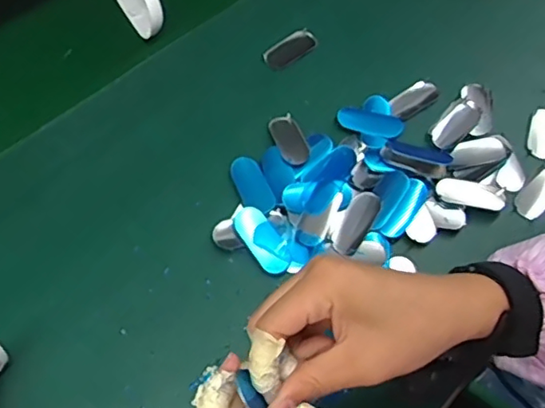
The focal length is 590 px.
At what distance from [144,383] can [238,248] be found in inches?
4.69

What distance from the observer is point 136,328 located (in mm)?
430

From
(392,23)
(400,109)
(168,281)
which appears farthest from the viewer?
(392,23)

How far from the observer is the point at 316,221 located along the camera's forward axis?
48.1 centimetres

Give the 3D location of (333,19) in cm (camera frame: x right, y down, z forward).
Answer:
(6.2, -18.6, 58.6)

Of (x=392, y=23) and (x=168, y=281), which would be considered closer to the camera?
(x=168, y=281)

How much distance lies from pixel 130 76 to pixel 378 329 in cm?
35.8

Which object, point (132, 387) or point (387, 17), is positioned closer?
point (132, 387)

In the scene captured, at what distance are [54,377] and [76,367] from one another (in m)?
0.015

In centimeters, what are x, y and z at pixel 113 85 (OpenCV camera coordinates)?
(-14.3, -10.7, 53.4)

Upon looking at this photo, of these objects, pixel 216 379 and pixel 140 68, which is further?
pixel 140 68

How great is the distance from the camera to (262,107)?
0.530 meters

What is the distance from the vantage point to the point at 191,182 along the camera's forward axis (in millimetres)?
485

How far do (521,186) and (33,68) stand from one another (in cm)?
45.7

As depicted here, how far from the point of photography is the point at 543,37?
60.3cm

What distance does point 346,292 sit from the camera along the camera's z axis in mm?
289

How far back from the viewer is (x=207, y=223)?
0.468 meters

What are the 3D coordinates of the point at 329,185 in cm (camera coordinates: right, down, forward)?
(4.7, -1.5, 48.0)

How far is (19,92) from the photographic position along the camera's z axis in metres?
0.538

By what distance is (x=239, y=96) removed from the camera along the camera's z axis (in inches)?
21.02

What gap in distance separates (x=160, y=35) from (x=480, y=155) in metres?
0.320

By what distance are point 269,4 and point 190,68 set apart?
4.33 inches

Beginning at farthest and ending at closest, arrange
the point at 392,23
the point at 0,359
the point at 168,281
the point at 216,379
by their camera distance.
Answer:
the point at 392,23 > the point at 168,281 > the point at 0,359 > the point at 216,379
